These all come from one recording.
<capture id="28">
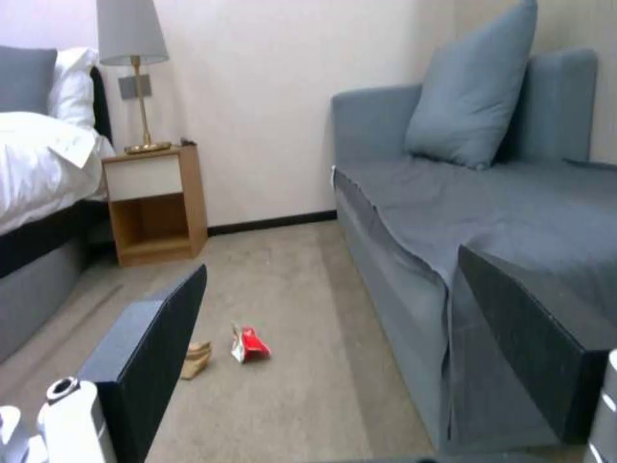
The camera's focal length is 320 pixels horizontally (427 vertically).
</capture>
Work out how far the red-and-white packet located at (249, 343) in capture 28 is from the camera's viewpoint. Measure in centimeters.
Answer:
roughly 88.4 cm
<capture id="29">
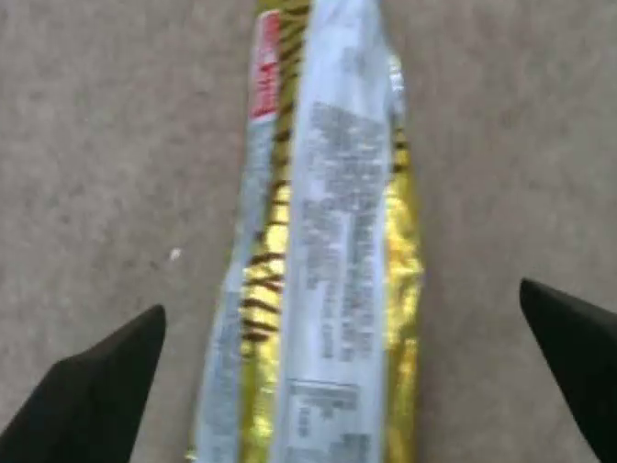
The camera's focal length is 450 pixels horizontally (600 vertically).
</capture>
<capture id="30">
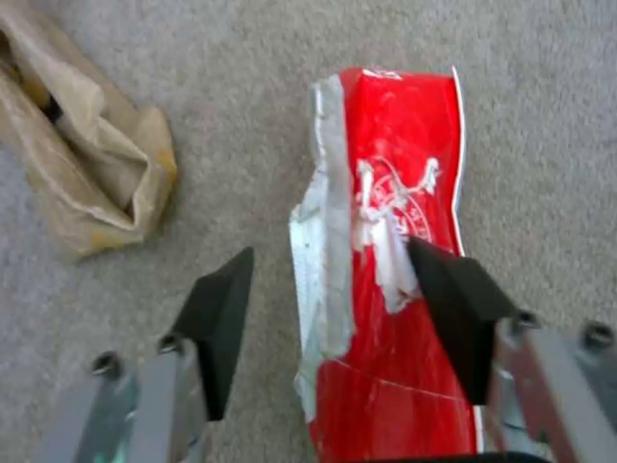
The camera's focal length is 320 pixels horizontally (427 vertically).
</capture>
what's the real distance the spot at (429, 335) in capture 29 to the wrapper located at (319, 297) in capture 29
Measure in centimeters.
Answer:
roughly 3.9 cm
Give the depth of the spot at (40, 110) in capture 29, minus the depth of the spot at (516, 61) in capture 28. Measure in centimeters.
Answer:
-92.7 cm
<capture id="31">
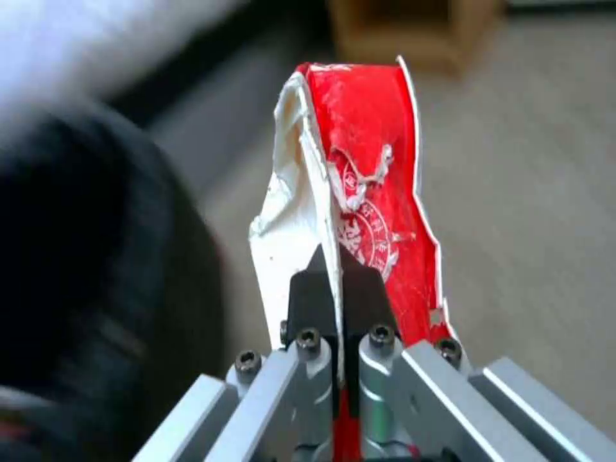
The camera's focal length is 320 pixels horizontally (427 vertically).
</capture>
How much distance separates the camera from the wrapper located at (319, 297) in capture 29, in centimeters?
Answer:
roughly 13.2 cm
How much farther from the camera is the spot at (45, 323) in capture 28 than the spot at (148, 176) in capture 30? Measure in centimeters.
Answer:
108.0 cm
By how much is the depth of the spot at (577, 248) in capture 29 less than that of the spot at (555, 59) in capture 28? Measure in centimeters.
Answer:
88.3 cm
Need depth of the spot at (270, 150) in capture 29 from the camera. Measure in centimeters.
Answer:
roughly 14.5 cm
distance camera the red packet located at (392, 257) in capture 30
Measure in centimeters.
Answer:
roughly 12.2 cm
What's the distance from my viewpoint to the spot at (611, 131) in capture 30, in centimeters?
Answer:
roughly 16.6 cm
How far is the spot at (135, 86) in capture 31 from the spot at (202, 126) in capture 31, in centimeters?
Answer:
roughly 17.2 cm
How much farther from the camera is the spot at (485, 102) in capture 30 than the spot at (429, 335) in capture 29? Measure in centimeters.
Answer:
3.1 cm
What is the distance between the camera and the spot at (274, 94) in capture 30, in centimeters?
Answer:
roughly 18.6 cm
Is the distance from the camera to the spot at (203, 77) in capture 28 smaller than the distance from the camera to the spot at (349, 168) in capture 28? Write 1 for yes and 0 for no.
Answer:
0
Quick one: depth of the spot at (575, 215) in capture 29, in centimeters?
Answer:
roughly 14.9 cm
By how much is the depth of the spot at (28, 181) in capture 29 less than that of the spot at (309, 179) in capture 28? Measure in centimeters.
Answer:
180.0 cm
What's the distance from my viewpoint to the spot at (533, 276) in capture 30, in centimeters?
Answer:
roughly 15.2 cm
